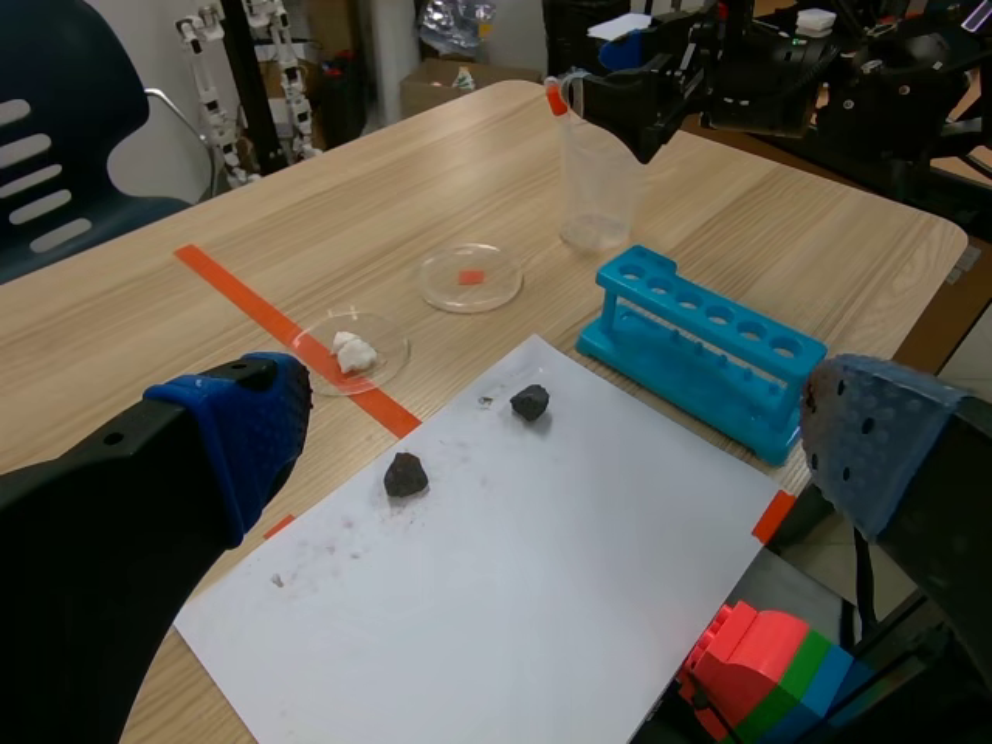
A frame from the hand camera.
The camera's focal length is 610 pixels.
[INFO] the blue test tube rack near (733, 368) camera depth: 0.428 meters
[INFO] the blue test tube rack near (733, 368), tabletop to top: 0.078 meters
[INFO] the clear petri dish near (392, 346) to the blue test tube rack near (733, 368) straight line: 0.251 meters
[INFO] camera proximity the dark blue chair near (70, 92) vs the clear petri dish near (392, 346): The clear petri dish
